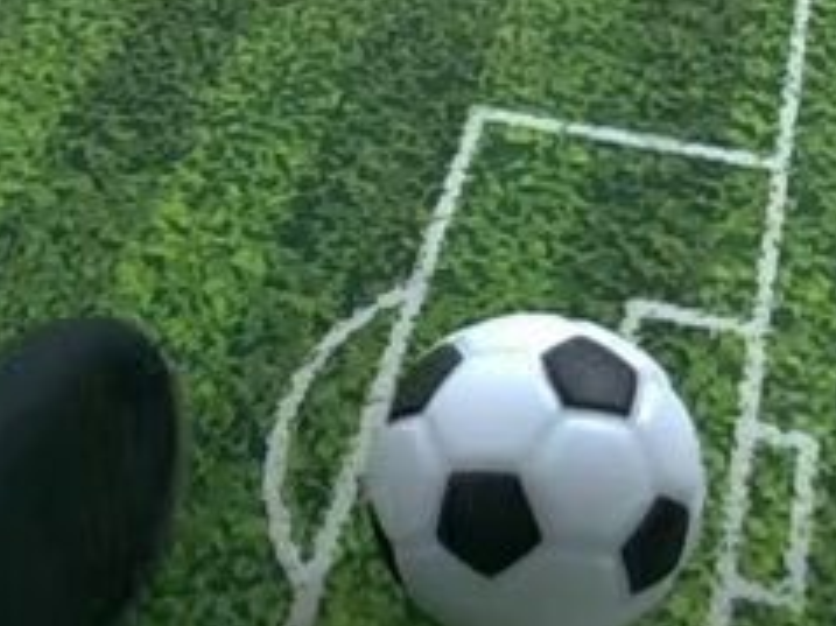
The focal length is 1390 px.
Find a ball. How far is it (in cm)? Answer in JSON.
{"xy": [536, 473], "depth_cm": 8.3}
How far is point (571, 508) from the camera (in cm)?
8.3
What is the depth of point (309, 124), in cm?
13.9
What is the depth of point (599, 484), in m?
0.083
